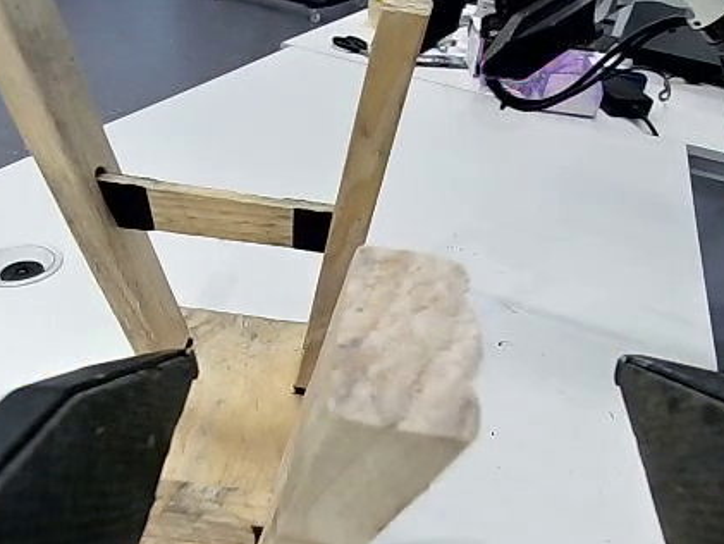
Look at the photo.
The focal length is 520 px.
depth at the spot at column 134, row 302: 258 mm
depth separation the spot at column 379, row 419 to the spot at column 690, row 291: 409 mm
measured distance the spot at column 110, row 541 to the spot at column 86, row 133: 169 mm
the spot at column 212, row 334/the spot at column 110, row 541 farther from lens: the spot at column 212, row 334
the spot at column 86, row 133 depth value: 206 mm
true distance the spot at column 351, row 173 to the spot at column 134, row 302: 131 mm
